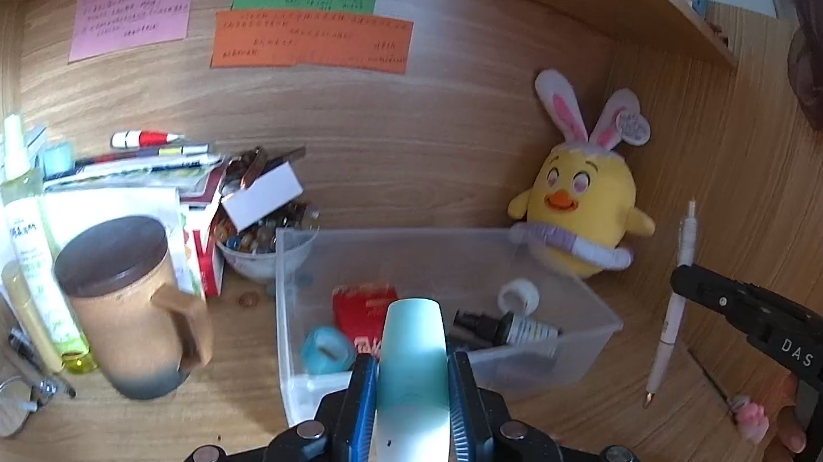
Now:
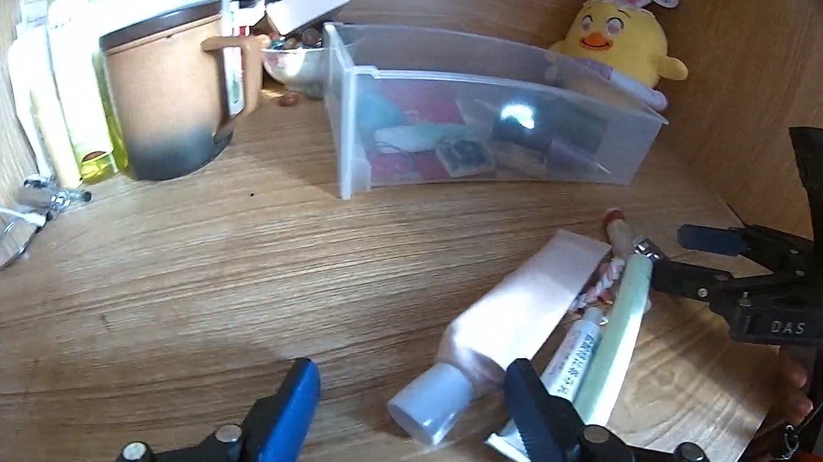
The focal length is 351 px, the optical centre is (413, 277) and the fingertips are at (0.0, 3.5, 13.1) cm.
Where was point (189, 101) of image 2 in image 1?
[150, 348]
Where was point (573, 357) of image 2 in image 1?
out of view
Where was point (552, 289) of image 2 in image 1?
out of view
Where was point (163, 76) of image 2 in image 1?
[123, 329]
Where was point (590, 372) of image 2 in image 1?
out of view
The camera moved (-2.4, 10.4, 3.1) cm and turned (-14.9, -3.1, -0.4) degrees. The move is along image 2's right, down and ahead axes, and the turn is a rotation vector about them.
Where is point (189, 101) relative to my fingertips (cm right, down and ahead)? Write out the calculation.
In image 1: (150, 348)
Lens distortion: too large to triangulate
Estimated depth ≈ 16.1 cm
Right of the camera ≈ -13.7 cm
Down from the camera ≈ -10.8 cm
Offset = (right, down, depth) − fingertips = (-13.7, -10.8, 16.1) − (0.0, 3.5, 13.1) = (-13.7, -14.3, 3.0) cm
Between the fingers? no
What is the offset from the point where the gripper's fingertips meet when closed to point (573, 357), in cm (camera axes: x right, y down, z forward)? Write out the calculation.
In image 1: out of view, so can't triangulate
Estimated depth ≈ 12.8 cm
Right of the camera ≈ 6.4 cm
Down from the camera ≈ 3.2 cm
Offset = (right, down, depth) − fingertips = (6.4, 3.2, 12.8) − (0.0, 3.5, 13.1) = (6.4, -0.3, -0.3) cm
Between the fingers? no
